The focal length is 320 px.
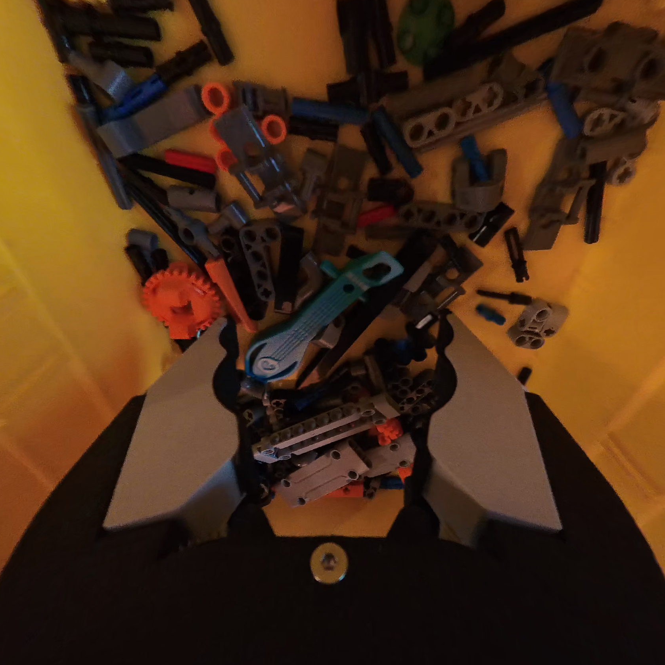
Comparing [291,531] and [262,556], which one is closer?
[262,556]

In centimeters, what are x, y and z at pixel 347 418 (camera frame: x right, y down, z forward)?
(0.8, 4.5, 16.3)

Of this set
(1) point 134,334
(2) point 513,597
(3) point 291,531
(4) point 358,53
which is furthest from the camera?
(3) point 291,531

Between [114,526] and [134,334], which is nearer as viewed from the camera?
[114,526]

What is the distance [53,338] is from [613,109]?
184 millimetres

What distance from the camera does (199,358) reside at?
0.338ft

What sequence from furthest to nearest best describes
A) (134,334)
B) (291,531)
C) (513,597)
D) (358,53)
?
1. (291,531)
2. (134,334)
3. (358,53)
4. (513,597)

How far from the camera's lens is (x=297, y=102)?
99 mm

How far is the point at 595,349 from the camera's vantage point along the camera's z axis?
0.129 m

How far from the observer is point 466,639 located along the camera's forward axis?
0.134ft

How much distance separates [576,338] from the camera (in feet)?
0.454

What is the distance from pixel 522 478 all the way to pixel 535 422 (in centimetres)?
1.8

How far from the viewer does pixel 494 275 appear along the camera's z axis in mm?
138

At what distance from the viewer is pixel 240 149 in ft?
0.335

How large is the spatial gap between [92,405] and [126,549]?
7.4 cm

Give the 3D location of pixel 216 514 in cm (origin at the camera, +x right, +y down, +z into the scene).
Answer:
(-2.5, 4.0, 6.8)

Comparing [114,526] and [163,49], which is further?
[163,49]

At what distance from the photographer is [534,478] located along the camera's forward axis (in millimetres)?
64

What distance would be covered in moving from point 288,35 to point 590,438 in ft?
0.601

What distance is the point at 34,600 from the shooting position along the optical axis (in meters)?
0.049

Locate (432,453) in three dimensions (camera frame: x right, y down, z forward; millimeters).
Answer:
(22, 27, 70)

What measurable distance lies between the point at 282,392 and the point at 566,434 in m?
0.133

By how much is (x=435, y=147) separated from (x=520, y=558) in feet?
0.373
